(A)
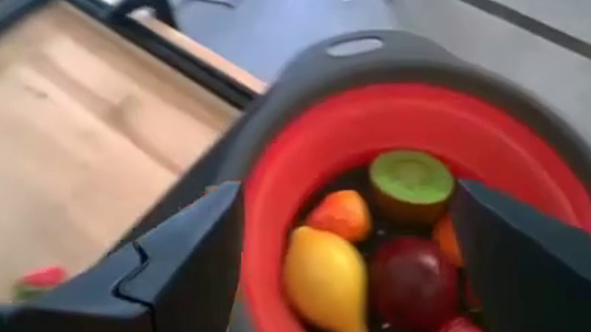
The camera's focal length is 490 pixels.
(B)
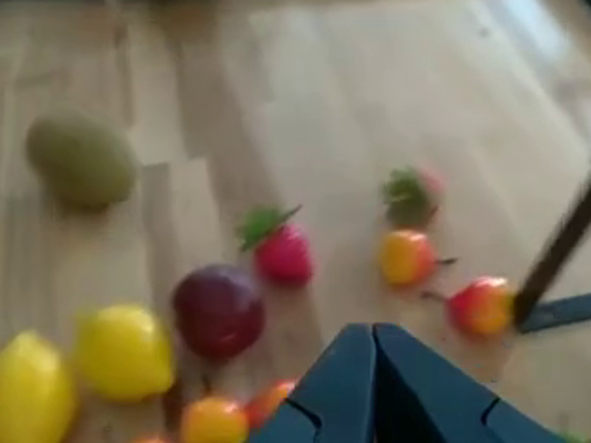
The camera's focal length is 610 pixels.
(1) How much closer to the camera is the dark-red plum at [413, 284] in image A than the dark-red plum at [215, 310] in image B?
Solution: 0.048 m
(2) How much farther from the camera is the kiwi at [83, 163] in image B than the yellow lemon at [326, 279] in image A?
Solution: 0.098 m
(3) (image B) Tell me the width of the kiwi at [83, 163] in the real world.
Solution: roughly 0.055 m
